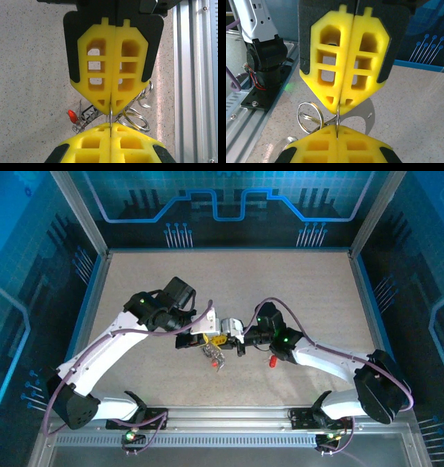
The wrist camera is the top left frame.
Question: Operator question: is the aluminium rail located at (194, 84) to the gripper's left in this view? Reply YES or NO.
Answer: NO.

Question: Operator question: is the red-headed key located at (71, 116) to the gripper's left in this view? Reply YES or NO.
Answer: YES.

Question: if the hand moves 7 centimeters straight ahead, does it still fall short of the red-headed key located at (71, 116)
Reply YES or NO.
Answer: YES.

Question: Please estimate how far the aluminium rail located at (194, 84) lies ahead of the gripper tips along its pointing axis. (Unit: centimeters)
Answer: 20.2 centimeters.

